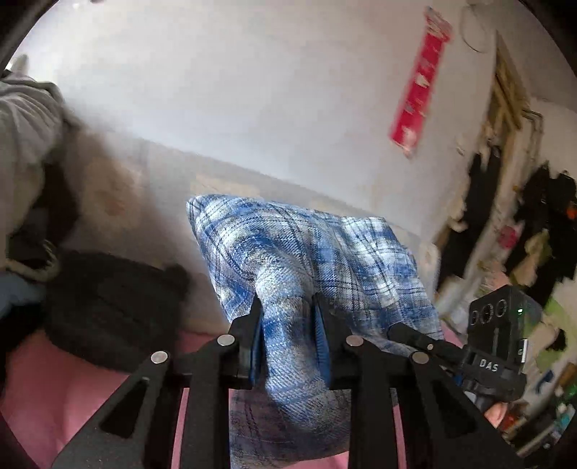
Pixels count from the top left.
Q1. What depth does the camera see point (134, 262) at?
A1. about 36.2 cm

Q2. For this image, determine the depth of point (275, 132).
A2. about 54.7 cm

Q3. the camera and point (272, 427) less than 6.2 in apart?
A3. yes

